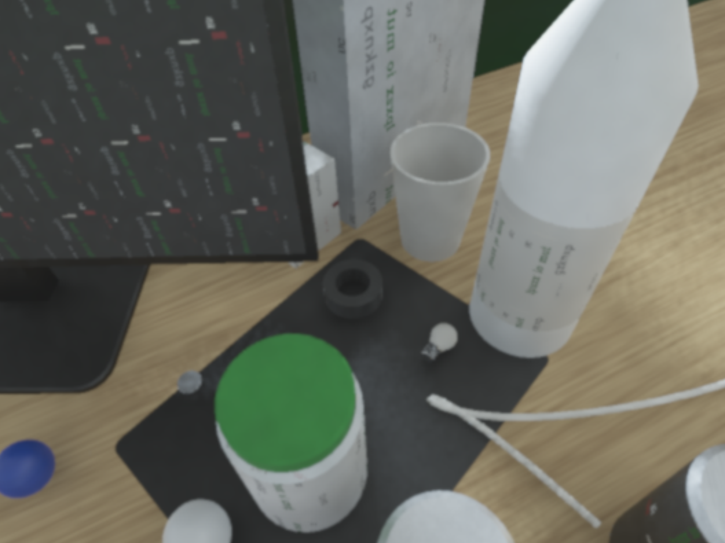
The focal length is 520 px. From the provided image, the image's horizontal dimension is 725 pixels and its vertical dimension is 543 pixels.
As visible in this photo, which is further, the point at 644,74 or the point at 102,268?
the point at 102,268

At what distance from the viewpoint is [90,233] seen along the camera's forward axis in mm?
388

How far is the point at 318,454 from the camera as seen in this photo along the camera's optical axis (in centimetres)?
26.3

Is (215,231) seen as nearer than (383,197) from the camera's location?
Yes

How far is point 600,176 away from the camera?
28.5 cm

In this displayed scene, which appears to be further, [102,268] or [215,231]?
[102,268]

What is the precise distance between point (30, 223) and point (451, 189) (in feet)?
1.072

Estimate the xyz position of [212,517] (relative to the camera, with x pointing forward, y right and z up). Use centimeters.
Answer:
(32.9, -9.5, -15.6)

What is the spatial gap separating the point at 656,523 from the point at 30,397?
1.499 feet

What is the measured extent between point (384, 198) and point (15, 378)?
1.239 feet

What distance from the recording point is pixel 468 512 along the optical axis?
249 mm

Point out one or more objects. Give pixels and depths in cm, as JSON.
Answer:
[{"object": "cup", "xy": [436, 202], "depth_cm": 43.1}, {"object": "bottle", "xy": [586, 142], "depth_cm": 27.1}, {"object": "ball", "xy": [22, 469], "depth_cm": 35.2}]

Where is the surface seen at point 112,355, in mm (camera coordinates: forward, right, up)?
(437, -215, -72)

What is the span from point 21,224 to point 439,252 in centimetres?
35.1

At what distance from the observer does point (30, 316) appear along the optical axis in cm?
46.5

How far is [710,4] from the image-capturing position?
818mm

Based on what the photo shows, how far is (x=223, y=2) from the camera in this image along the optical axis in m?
0.255

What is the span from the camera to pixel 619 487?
0.372 meters
